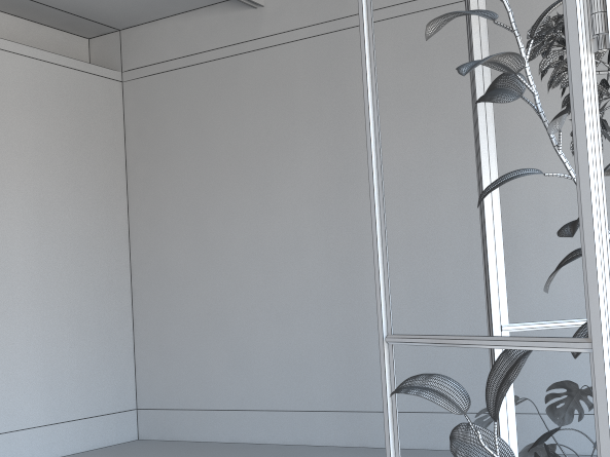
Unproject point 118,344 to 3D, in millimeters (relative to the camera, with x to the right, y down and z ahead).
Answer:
(-1899, 1186, 9256)

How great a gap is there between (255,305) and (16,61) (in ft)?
10.4

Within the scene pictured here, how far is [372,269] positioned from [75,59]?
4125mm

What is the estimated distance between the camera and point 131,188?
9.57m

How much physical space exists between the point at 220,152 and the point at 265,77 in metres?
0.86

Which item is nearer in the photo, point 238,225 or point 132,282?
point 238,225

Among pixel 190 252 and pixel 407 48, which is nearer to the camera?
pixel 407 48

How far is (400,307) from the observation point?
26.0 ft

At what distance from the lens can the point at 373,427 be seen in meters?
7.98

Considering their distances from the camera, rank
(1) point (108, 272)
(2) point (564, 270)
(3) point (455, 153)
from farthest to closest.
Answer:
(1) point (108, 272) → (3) point (455, 153) → (2) point (564, 270)

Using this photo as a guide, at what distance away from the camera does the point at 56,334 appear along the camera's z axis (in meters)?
8.54

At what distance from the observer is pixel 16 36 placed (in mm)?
9095

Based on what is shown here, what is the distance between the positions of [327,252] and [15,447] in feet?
10.7

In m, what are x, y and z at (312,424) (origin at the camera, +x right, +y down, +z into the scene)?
(0.07, 1.80, 8.31)

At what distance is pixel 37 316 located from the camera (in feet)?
27.5

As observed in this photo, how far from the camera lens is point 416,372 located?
7.81 m

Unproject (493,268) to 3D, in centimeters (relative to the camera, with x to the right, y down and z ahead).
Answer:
(51, 11, 246)

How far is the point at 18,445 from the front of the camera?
26.3 ft

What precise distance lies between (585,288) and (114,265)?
827cm

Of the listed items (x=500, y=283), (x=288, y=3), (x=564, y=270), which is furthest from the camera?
(x=288, y=3)

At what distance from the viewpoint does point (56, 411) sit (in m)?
8.44

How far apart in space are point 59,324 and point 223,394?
171cm
